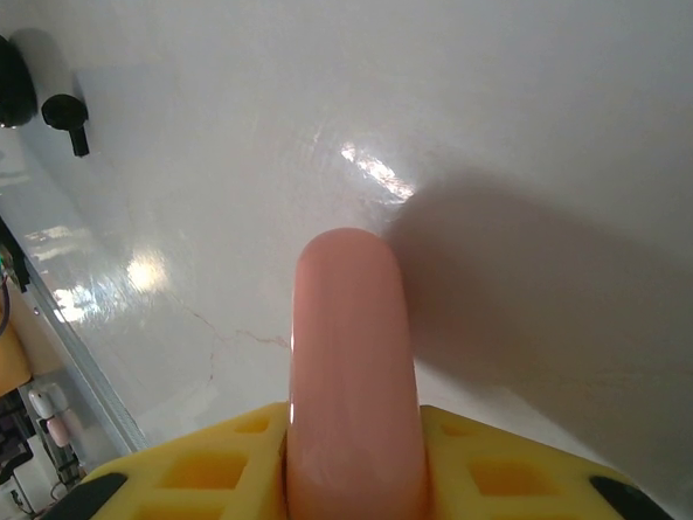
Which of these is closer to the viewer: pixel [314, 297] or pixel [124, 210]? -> pixel [314, 297]
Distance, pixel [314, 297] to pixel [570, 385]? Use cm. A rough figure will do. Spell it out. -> five centimetres
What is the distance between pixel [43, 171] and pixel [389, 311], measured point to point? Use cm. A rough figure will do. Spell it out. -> thirty centimetres
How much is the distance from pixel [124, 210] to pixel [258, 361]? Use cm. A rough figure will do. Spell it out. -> ten centimetres
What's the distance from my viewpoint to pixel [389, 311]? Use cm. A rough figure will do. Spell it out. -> eight centimetres
